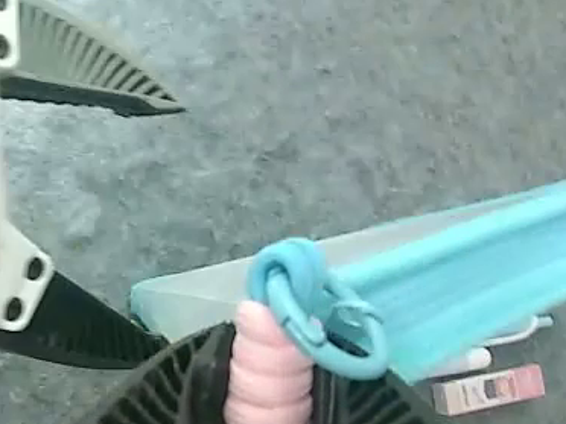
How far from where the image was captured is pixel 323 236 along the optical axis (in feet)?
1.177

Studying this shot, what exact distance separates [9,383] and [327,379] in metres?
0.229

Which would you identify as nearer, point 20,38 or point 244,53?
point 20,38

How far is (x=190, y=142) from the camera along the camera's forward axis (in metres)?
0.355

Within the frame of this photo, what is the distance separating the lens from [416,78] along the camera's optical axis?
40.4 centimetres

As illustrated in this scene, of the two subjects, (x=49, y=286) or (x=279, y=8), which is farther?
(x=279, y=8)

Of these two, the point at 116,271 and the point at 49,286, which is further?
the point at 116,271

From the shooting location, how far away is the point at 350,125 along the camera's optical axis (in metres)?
0.383

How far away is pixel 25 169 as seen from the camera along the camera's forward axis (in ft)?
1.086

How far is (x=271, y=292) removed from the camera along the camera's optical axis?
120mm

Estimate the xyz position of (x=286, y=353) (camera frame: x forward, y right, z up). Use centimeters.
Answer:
(12.0, 0.1, -2.5)

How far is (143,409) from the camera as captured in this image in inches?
4.22

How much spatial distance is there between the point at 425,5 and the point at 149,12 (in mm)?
166

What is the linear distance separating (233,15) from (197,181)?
0.319ft

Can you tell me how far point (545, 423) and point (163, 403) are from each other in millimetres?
315

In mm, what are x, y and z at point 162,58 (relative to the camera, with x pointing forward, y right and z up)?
(362, -62, 79)

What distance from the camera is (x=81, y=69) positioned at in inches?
7.97
